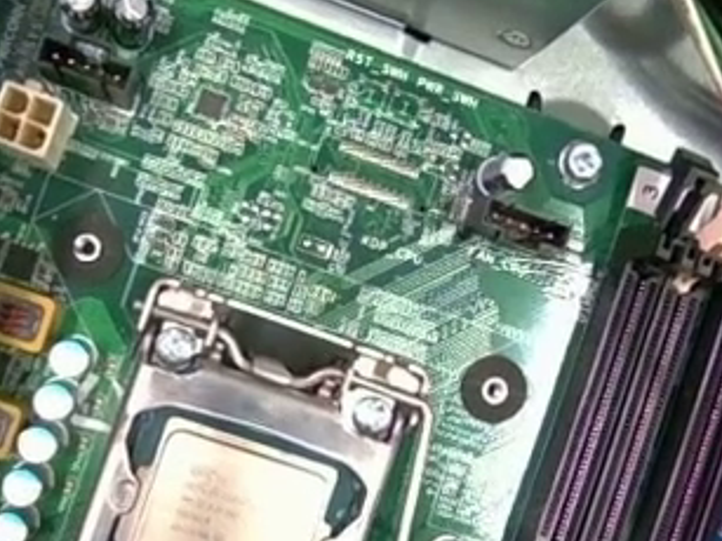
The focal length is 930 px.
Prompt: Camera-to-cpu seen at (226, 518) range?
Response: Depth: 15.1 cm.

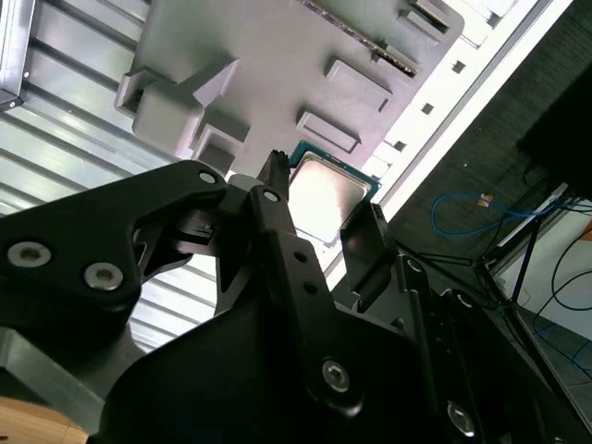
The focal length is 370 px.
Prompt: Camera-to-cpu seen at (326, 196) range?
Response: Depth: 14.7 cm.

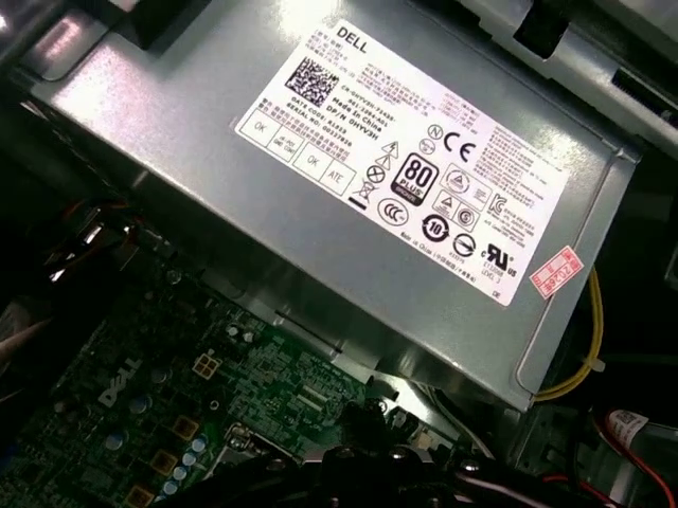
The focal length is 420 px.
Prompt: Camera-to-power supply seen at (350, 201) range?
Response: Depth: 9.9 cm.

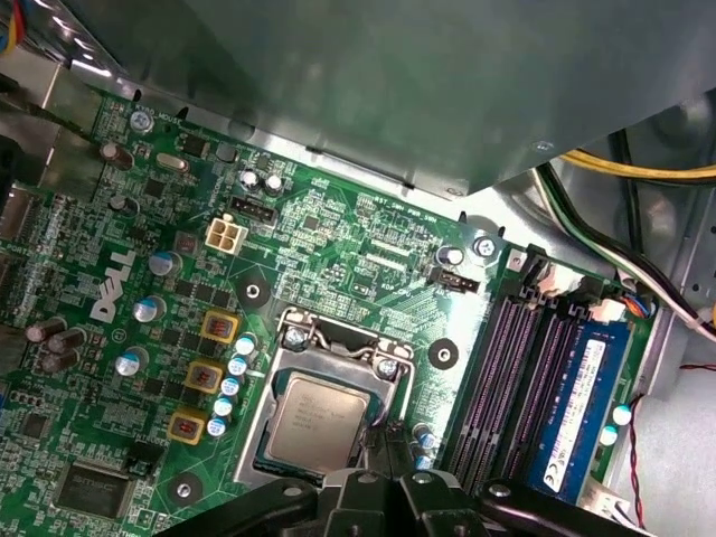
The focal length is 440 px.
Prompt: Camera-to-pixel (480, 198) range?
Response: Depth: 18.1 cm.

